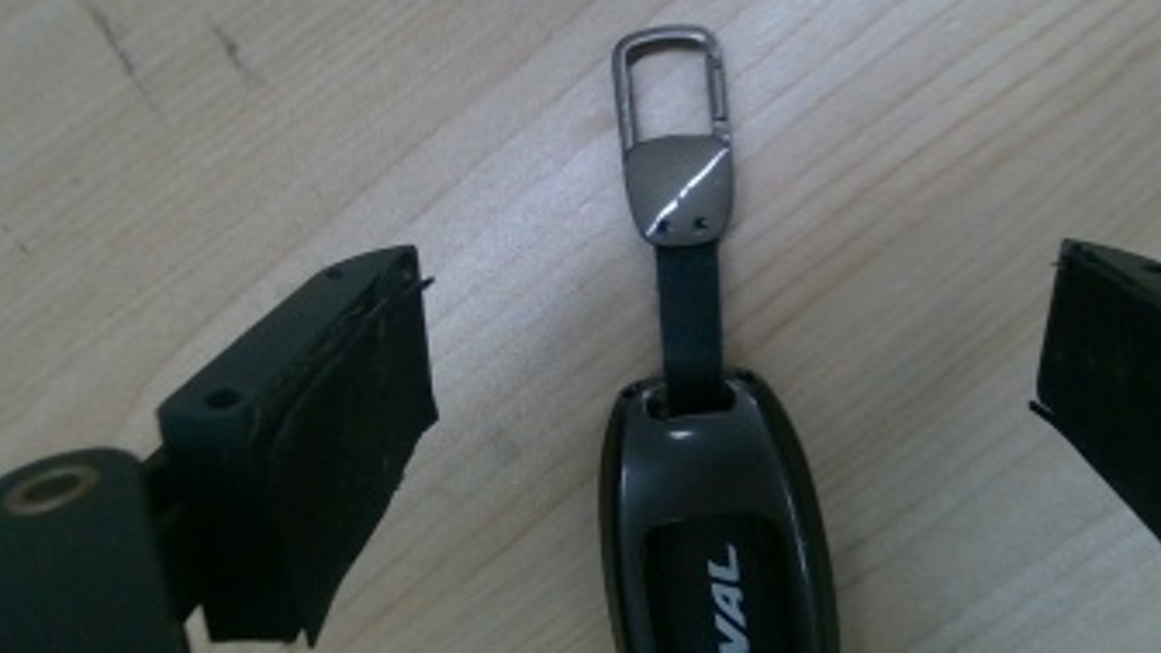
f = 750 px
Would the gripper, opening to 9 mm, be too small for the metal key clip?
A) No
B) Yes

B) Yes

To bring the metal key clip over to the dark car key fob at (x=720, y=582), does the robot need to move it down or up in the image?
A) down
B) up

A) down

